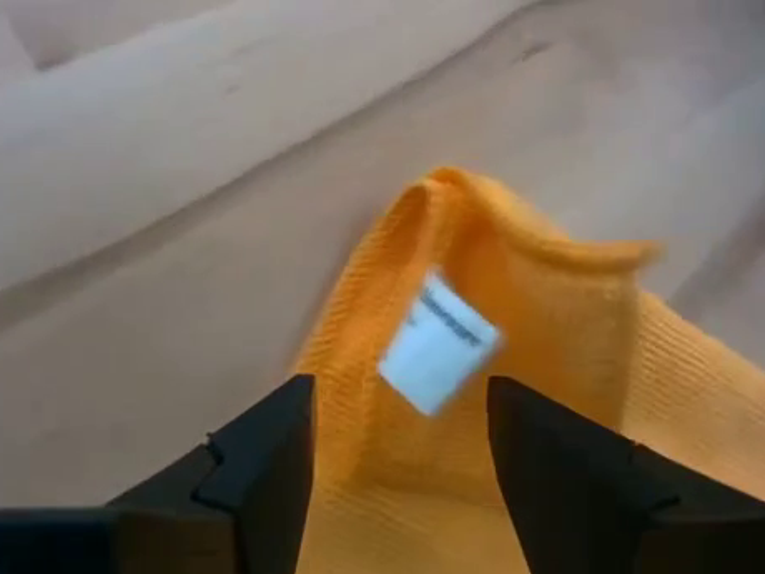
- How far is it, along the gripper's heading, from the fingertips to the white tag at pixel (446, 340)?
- 1 centimetre.
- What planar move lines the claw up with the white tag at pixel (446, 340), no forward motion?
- 1 centimetre to the right, then 1 centimetre up.
